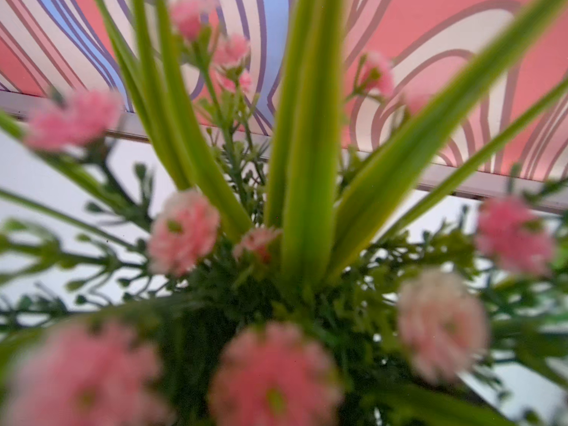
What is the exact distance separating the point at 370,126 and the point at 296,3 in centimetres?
10.3

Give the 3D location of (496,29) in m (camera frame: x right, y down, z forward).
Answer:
(0.108, -0.088, 0.135)

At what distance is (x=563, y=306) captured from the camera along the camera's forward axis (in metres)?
0.081

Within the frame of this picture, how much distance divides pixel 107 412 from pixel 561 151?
1.005 ft

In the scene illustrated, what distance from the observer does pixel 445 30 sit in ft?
0.456

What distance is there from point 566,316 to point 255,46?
179 millimetres

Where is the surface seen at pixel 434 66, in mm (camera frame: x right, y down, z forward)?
(90, -83, 158)

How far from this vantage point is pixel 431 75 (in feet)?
0.538

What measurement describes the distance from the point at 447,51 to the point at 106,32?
208 millimetres

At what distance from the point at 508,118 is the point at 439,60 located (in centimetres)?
7.5

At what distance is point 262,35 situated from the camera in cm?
15.2

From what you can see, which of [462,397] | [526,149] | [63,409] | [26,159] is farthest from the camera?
[526,149]

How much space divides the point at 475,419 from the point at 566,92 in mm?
191

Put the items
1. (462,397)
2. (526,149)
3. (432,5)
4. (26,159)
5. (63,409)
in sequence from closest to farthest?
(63,409) → (462,397) → (432,5) → (26,159) → (526,149)

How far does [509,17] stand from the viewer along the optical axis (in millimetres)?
131

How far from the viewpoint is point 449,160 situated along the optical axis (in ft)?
0.750

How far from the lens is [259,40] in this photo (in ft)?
0.504

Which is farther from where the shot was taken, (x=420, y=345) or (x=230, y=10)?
(x=230, y=10)

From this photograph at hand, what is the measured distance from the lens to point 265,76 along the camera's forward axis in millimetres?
177

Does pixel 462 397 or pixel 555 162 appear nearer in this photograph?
pixel 462 397

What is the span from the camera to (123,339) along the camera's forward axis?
6.1cm

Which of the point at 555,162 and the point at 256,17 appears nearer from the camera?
the point at 256,17

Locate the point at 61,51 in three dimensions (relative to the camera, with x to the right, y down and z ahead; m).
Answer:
(-0.163, -0.110, 0.172)
